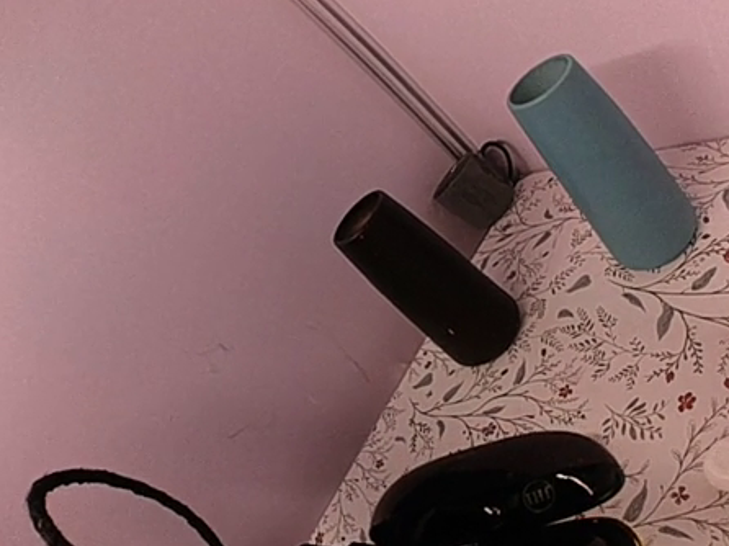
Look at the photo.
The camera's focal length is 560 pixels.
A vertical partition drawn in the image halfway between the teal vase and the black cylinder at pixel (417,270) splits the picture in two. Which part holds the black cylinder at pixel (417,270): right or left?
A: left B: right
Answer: A
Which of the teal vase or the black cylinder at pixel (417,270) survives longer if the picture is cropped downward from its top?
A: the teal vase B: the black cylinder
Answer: B
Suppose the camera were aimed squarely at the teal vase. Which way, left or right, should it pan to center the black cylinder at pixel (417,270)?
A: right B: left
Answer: B
